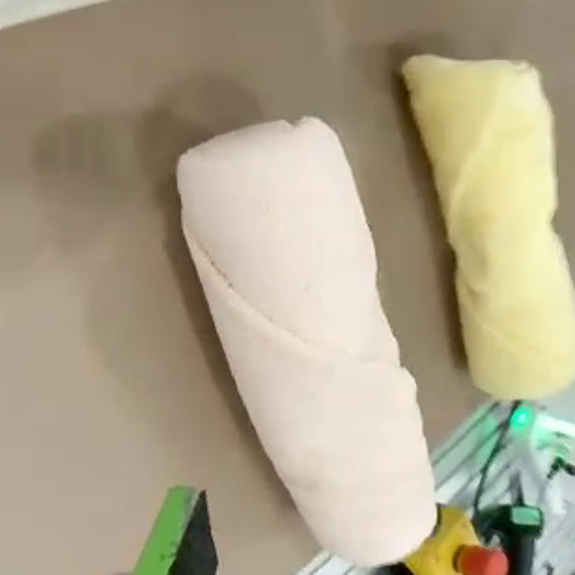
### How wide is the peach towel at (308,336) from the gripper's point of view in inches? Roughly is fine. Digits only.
3

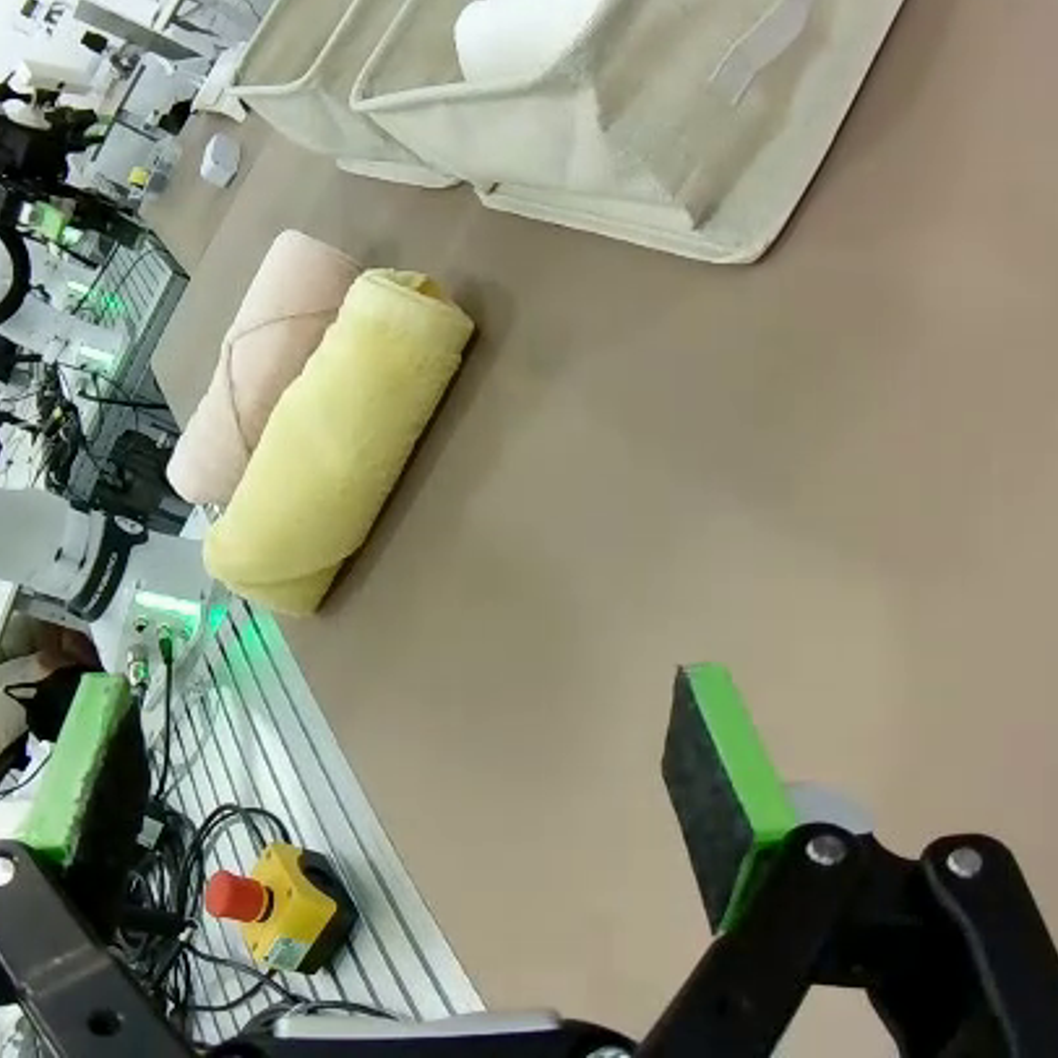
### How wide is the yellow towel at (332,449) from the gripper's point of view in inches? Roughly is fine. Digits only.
3

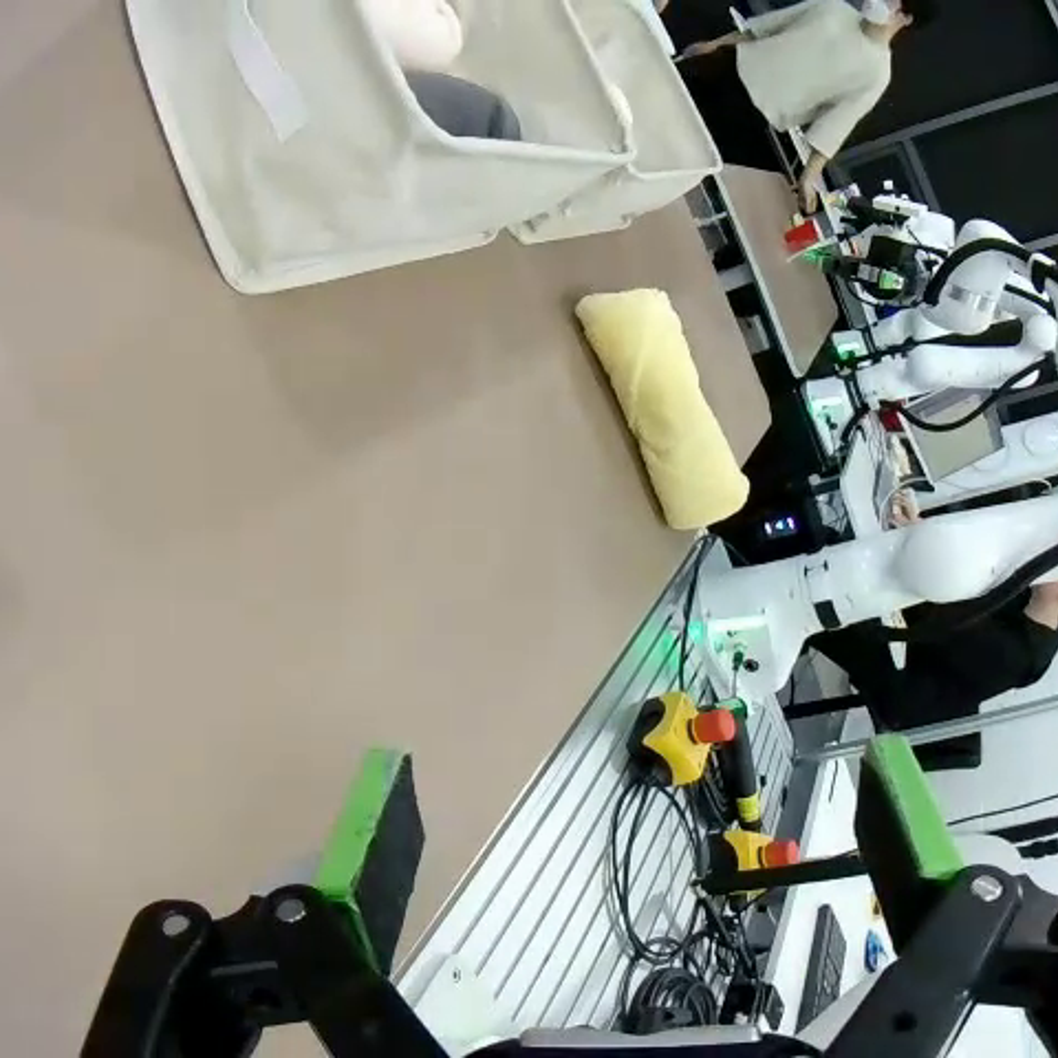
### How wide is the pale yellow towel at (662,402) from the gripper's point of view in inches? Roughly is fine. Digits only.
3

